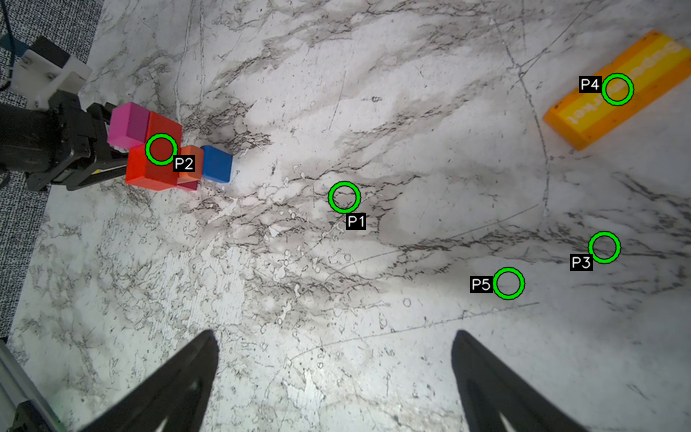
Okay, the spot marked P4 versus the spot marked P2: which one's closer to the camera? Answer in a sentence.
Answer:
Between the spot marked P4 and the spot marked P2, the one more in the foreground is the spot marked P4.
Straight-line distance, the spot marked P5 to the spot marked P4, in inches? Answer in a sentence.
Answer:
The spot marked P5 and the spot marked P4 are 5 inches apart.
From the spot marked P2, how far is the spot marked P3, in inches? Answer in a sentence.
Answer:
In the real scene, the spot marked P2 and the spot marked P3 are separated by 13 inches, point to point.
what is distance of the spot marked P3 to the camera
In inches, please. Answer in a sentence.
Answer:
Measured from the camera, the spot marked P3 is 5 inches away.
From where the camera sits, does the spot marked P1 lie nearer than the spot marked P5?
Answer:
No
